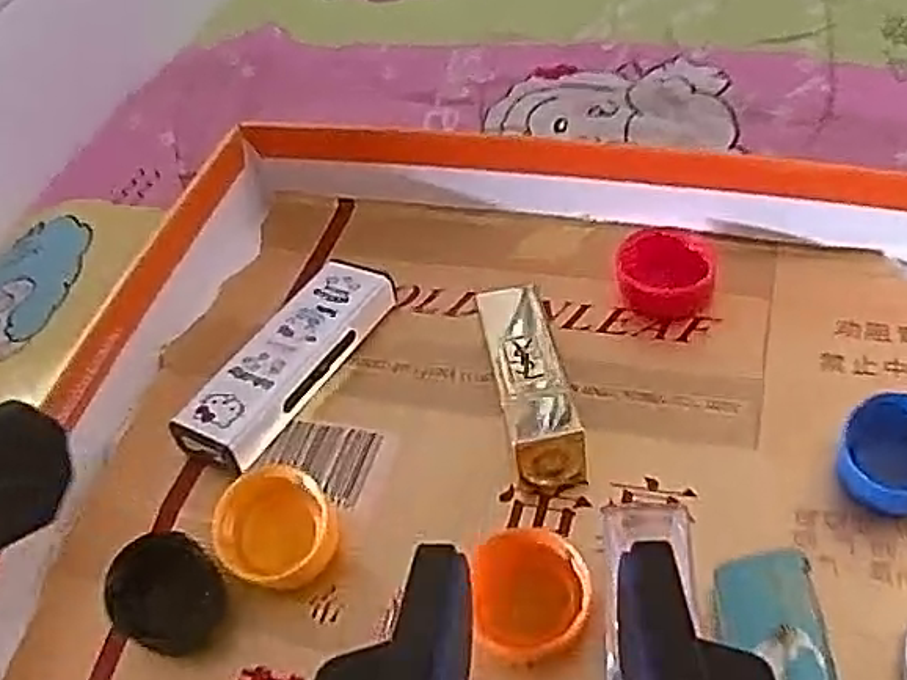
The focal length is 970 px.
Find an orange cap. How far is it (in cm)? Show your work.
Pixel: (531, 583)
Endpoints: (527, 529), (534, 662)
Span in pixels = √((534 - 527)² + (662 - 529)²) = 133 px
Physical span ≈ 3.1 cm
Depth = focal length × physical span / span in pixels = 970 × 3.1 / 133 = 22.6 cm
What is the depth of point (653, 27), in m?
0.410
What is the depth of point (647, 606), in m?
0.104
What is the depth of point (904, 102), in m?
0.361
